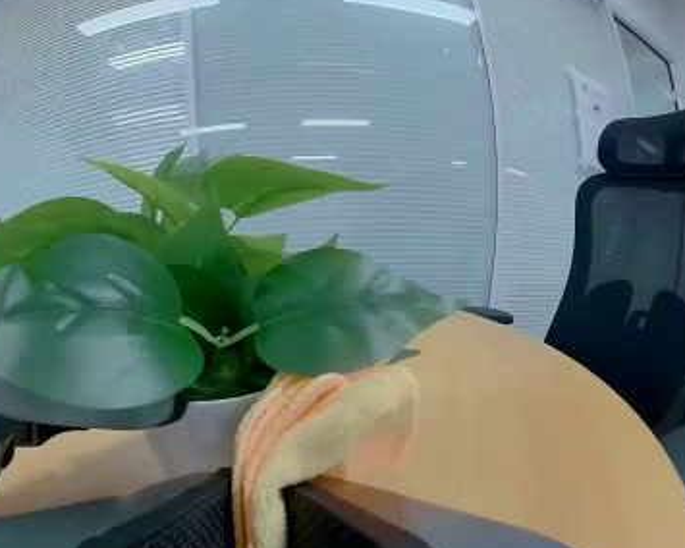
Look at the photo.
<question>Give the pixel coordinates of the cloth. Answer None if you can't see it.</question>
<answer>257,547</answer>
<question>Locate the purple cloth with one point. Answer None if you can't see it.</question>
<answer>None</answer>
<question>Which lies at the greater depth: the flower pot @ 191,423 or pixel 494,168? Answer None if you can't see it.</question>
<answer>pixel 494,168</answer>
